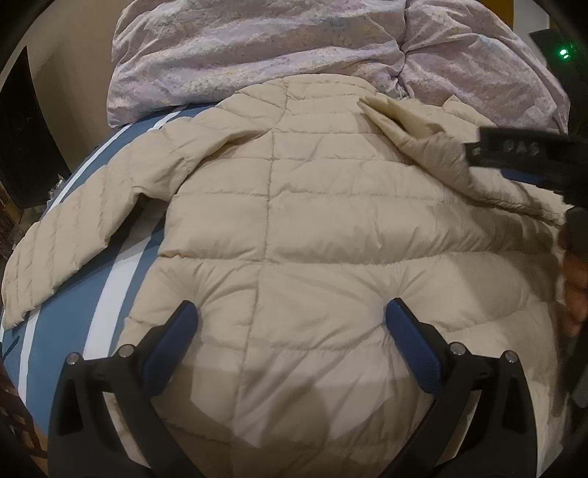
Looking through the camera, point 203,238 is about 12 centimetres away.
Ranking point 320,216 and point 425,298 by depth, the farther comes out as point 320,216.
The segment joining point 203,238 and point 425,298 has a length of 12 centimetres.
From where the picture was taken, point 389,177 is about 15 centimetres away.
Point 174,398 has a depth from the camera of 7 centimetres.
